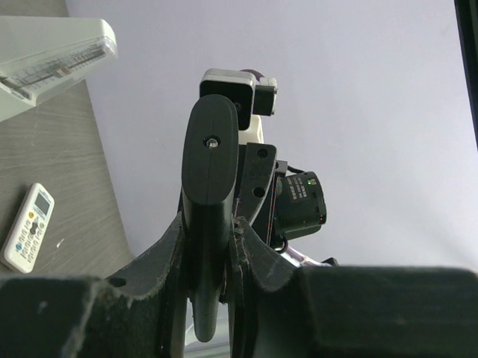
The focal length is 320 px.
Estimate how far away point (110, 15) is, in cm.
81.2
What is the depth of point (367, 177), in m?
0.82
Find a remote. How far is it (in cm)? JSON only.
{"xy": [19, 251], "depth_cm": 40.6}
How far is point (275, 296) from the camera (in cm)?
4.3
